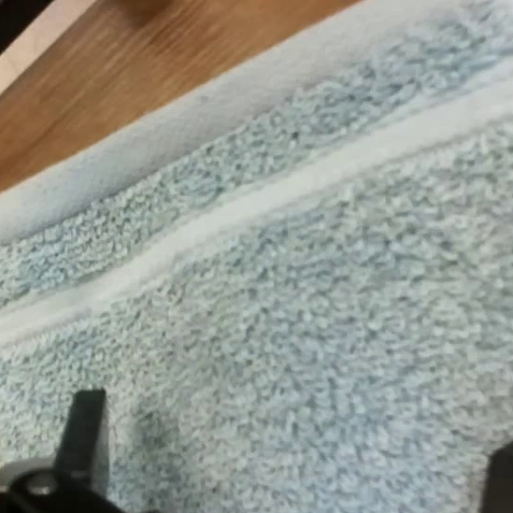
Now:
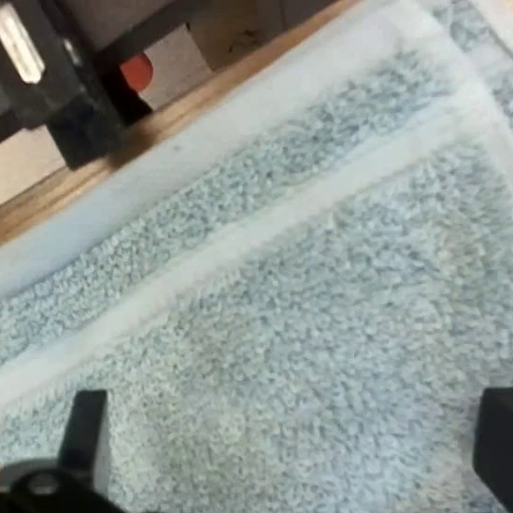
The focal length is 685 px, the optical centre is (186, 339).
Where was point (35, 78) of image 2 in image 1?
out of view
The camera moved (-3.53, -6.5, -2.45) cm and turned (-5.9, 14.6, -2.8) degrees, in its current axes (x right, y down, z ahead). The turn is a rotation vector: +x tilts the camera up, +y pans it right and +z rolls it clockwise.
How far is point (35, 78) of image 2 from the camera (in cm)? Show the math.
In image 1: out of view, so can't triangulate
Depth by eye ≈ 16.2 cm
